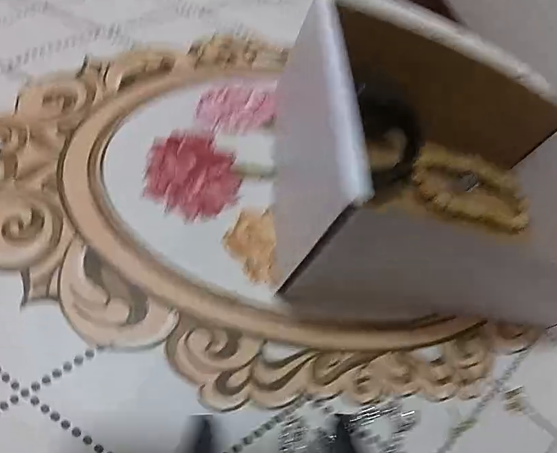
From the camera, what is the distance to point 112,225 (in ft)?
0.525

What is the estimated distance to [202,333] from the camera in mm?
150

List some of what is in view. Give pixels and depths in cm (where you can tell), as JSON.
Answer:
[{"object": "silver chain", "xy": [315, 439]}, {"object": "box", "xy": [438, 262], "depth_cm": 13.7}]

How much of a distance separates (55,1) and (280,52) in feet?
0.516

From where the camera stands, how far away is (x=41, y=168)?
6.42 inches

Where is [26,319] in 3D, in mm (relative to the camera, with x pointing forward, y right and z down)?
(131, -93, 30)

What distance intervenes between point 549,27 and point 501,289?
1154mm

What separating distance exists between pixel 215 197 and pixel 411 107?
113 mm

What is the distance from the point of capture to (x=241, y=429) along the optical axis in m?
0.136

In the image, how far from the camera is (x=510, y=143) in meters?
0.241

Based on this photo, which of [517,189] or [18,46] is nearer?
[18,46]

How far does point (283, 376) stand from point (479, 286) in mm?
87

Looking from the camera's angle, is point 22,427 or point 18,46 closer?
point 22,427

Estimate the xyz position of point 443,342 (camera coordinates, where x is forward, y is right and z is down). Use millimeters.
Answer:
(181, 79, 52)

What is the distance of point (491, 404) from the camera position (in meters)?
0.173

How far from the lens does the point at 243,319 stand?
0.157 m

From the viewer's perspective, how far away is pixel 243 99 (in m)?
0.216

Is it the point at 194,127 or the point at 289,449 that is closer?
the point at 289,449
